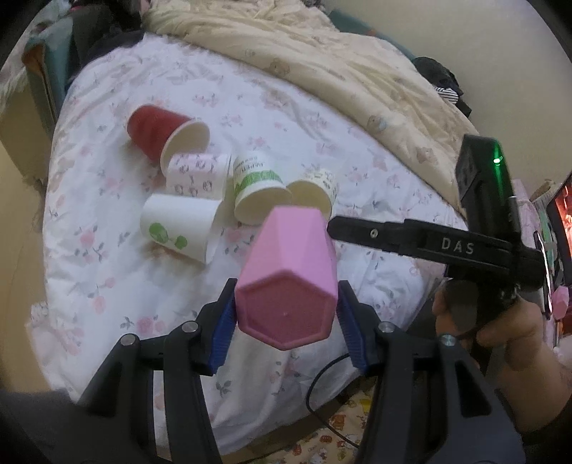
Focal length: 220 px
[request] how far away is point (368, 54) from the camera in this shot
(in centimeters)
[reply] Close to 63.5cm.
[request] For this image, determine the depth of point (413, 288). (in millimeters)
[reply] Approximately 305mm.
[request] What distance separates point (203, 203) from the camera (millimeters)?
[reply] About 208mm from the camera.
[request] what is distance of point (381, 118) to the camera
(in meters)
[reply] It's 0.453m away.
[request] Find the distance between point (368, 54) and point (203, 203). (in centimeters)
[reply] roughly 90.0cm
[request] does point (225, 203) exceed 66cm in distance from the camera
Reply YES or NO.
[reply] NO
